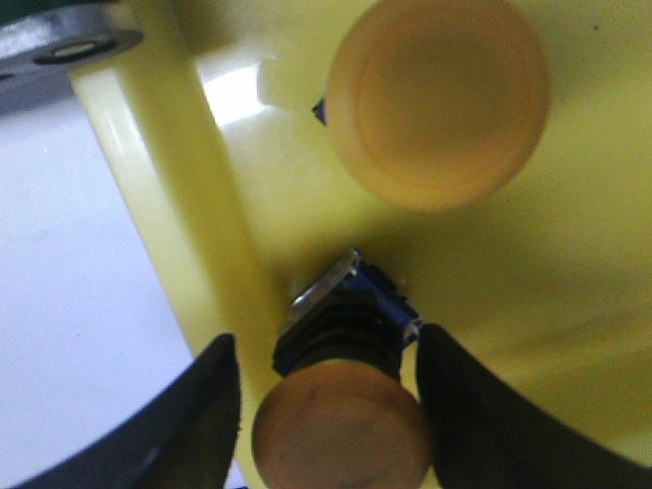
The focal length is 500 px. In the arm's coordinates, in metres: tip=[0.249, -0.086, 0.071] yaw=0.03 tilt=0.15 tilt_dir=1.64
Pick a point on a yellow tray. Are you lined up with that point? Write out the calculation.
Yellow tray: at (246, 204)
Where the gripper would land: (335, 370)
Offset right in the image ≈ -0.029 m
Offset up in the image ≈ 0.031 m
Image right, in the arm's axes = (cos(yaw), sin(yaw)) = (cos(0.03), sin(0.03)) = (1.000, 0.030)
Image up, in the arm's axes = (-sin(yaw), cos(yaw)) = (-0.030, 1.000)
Move = offset right × image right + offset up × image up = -0.029 × (1.000, 0.030) + 0.031 × (-0.030, 1.000) = (-0.030, 0.030) m
Target = tip + move = (0.249, -0.086) + (-0.030, 0.030) = (0.219, -0.056) m
Length of the move = √((-0.030)² + 0.030²) = 0.042 m
Lined up (within 0.02 m)? 0.042 ≥ 0.02, so no
